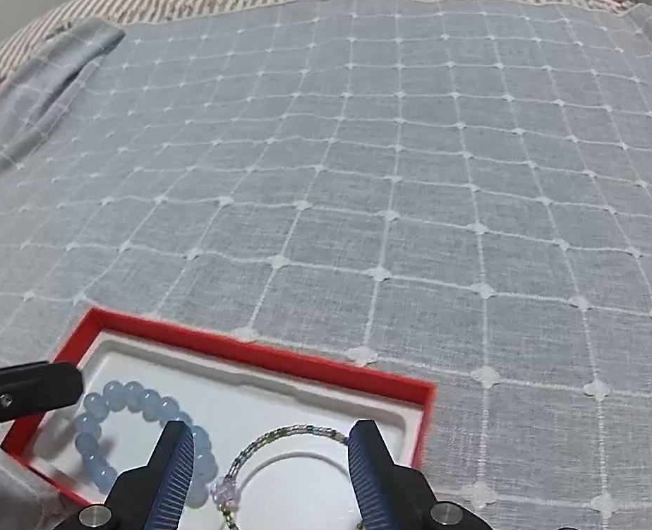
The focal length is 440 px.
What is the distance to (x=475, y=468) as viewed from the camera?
18.7cm

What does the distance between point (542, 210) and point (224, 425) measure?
0.321 metres

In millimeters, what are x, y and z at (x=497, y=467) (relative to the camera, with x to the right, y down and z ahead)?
(88, 96, 185)

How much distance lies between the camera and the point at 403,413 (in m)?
0.166

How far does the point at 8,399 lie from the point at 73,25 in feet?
3.175

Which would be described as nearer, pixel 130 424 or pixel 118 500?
pixel 118 500

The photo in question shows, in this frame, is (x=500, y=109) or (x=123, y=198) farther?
(x=500, y=109)

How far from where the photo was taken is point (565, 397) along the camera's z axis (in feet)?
0.693

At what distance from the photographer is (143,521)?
0.225 ft

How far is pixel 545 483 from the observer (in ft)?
0.575

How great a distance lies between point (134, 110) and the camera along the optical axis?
0.656 m

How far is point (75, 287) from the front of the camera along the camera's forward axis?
0.314 m

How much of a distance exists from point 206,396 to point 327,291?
121mm

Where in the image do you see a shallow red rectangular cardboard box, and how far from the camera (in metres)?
(257, 350), 0.182 metres

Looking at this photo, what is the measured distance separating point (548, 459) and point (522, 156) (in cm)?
34.2

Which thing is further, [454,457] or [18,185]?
[18,185]

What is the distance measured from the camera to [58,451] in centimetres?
16.2

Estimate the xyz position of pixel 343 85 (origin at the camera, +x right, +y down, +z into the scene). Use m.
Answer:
(0.031, -0.257, 0.583)
